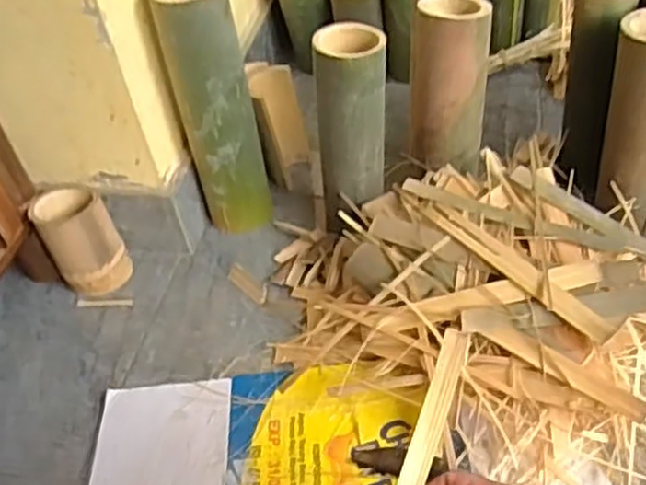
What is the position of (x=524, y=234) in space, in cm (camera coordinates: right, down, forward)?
(24.5, -0.8, 87.7)

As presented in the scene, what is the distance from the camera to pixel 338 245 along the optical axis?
100.6cm

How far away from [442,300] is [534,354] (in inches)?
4.79

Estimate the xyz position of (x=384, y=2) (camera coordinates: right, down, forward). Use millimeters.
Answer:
(112, -400, 1310)

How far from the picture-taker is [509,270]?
0.825 meters

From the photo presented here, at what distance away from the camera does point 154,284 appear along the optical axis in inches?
40.93

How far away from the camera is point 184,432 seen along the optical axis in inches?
32.72

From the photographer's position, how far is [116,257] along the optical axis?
40.66 inches

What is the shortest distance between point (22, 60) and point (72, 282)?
274mm

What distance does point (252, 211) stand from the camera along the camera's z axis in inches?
42.72

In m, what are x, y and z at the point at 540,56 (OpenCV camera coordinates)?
(0.402, -0.333, 1.360)

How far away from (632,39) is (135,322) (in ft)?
2.312

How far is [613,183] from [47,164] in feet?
2.437

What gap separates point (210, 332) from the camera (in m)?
0.955

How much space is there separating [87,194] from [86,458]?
0.345 metres

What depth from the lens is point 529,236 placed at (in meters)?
0.872

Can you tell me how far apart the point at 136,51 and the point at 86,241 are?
0.242 metres

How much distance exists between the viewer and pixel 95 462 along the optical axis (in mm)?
822
